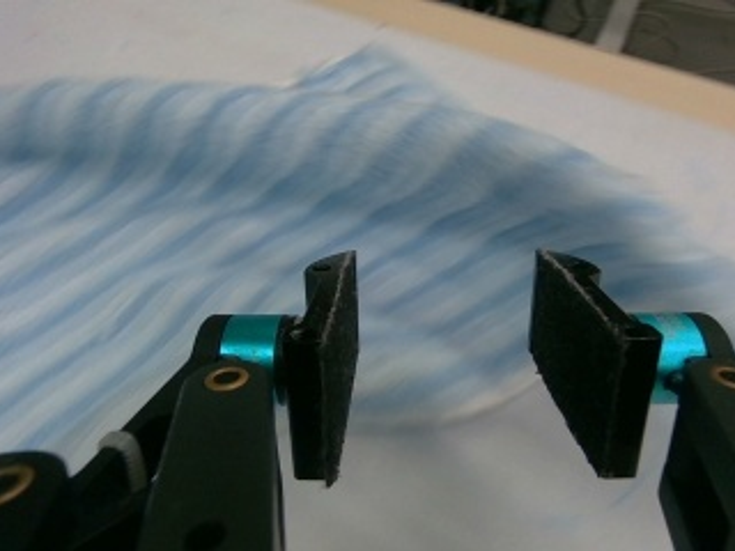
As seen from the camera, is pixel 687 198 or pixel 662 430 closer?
pixel 662 430

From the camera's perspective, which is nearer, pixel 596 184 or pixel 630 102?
pixel 596 184

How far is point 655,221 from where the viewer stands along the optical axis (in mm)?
195

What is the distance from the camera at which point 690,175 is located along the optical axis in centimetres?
21.0

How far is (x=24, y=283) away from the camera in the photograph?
195 millimetres

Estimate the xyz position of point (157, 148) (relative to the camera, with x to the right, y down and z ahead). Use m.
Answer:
(-0.098, -0.060, 0.238)

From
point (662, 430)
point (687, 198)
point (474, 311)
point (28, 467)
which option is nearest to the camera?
point (28, 467)

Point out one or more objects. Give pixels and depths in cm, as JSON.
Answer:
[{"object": "towel", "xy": [138, 216], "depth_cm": 21.3}]

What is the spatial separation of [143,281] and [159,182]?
0.177 feet

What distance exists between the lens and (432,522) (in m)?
0.137

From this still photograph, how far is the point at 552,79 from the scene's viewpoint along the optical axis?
0.836 feet

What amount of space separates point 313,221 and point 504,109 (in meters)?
0.114

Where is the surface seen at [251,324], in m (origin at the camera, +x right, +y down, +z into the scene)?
(-0.019, 0.008, 0.083)

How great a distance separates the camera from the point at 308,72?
26.9 centimetres

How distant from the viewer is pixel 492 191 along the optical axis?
21.0 centimetres

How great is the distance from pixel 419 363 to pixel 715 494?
0.108 m

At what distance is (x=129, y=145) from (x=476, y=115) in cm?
16.5

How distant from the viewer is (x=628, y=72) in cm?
25.8
